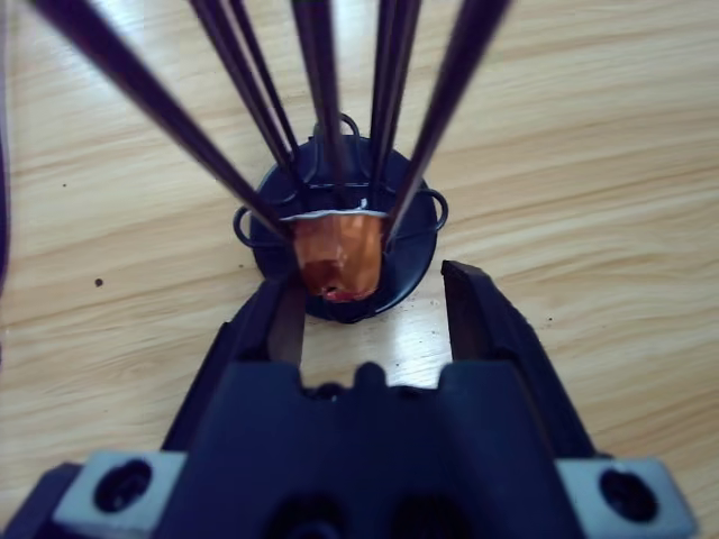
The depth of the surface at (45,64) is 20.3 centimetres.
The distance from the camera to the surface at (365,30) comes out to 21.1 centimetres.
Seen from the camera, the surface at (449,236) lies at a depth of 20.4 centimetres.
